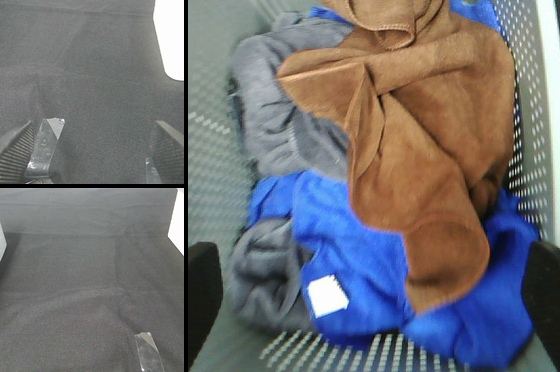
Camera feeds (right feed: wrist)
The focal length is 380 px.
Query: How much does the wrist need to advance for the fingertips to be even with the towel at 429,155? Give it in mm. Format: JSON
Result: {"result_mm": 188}
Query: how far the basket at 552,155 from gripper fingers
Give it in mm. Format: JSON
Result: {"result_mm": 159}
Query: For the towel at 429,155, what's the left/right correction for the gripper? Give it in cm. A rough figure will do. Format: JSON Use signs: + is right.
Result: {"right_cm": 5}
